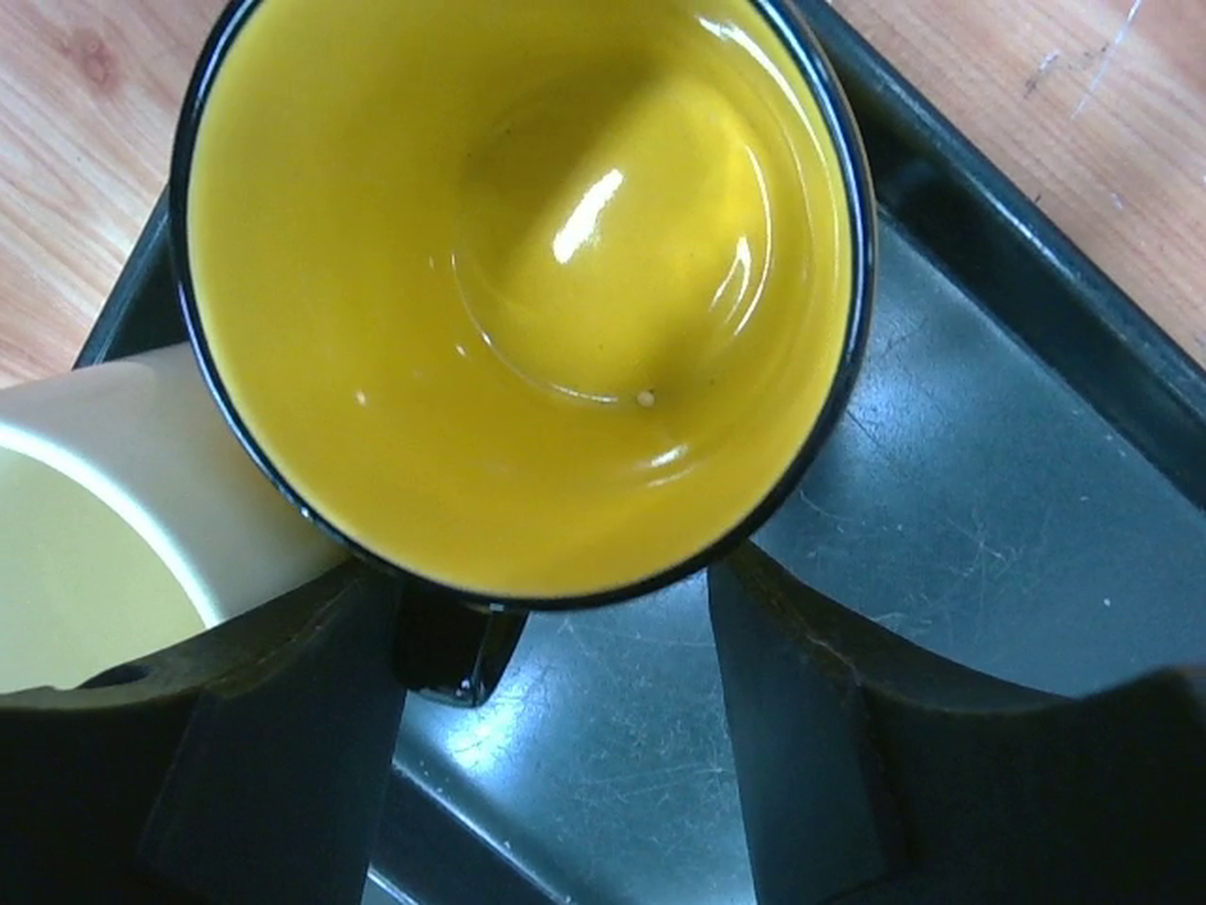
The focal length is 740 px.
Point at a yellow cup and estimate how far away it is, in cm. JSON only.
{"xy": [524, 263], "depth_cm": 14.2}
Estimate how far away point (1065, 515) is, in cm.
16.5
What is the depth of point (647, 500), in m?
0.111
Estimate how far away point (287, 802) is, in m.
0.082
